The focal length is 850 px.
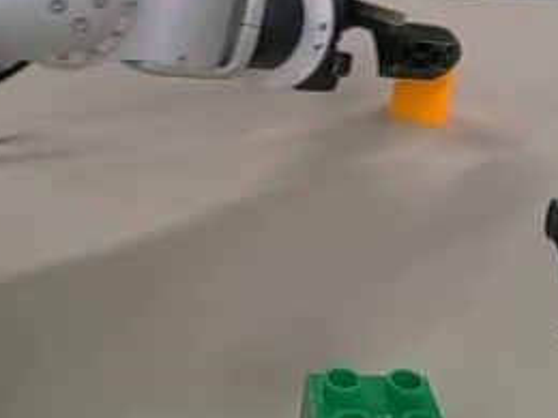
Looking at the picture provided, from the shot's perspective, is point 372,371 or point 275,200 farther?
point 275,200

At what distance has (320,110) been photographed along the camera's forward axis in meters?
0.504

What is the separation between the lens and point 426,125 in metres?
0.495

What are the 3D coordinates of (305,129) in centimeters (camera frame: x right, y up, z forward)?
(1.4, 4.5, 47.4)

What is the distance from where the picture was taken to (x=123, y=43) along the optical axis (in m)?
0.340

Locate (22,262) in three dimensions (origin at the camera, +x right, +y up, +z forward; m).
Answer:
(-0.099, -0.021, 0.323)

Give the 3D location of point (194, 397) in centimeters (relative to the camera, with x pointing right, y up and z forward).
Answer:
(-2.7, -5.8, 26.7)

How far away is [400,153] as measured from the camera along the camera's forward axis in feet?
1.499

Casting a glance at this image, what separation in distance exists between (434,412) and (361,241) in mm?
166

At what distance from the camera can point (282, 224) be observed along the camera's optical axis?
1.229 feet

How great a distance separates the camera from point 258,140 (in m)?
0.455

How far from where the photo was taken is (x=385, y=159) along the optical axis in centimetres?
44.6

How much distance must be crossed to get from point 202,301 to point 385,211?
0.384ft

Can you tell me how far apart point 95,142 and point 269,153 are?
3.54 inches

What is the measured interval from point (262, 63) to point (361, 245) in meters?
0.093

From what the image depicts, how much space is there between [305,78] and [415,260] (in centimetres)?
10.9

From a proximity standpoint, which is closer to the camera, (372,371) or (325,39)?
(372,371)

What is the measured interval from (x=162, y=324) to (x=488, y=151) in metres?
0.241

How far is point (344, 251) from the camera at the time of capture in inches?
14.09

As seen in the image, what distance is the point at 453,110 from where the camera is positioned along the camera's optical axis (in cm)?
52.2
